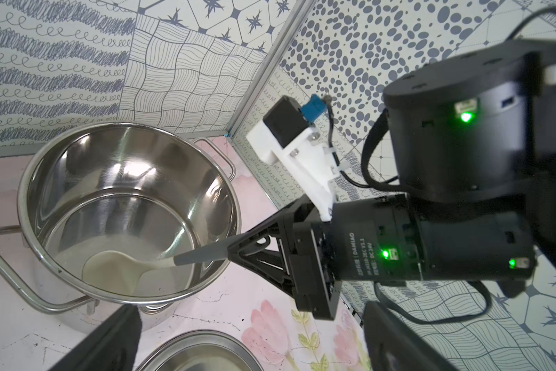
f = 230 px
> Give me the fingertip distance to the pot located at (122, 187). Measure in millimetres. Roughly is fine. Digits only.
443
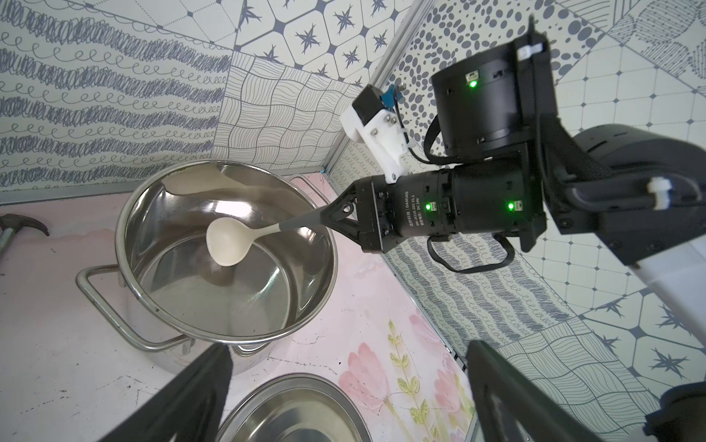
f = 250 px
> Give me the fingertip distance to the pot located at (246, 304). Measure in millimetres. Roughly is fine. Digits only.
396
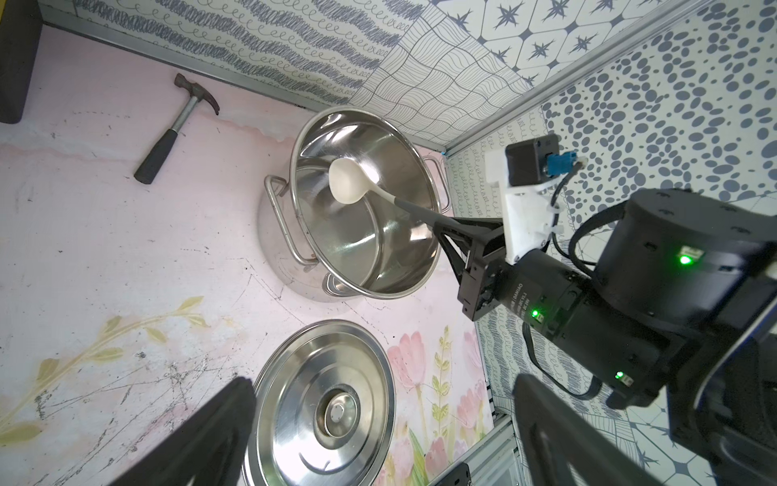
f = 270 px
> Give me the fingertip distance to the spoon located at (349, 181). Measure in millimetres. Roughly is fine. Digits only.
410
